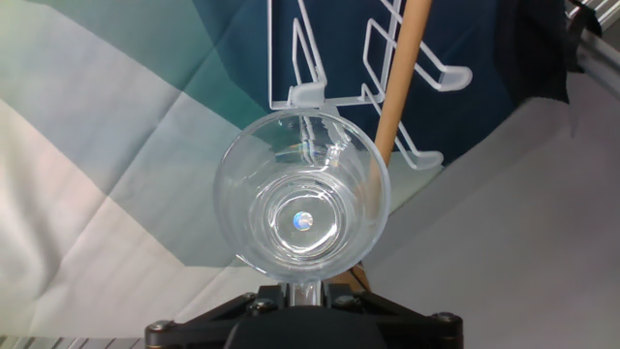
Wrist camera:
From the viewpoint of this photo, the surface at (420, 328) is 12.1cm away.
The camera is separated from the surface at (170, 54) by 43.1cm.
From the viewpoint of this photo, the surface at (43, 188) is 51.1cm away.
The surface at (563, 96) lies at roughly 58.5cm from the camera.
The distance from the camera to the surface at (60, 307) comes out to 65.7cm.
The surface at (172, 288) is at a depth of 70.3cm.
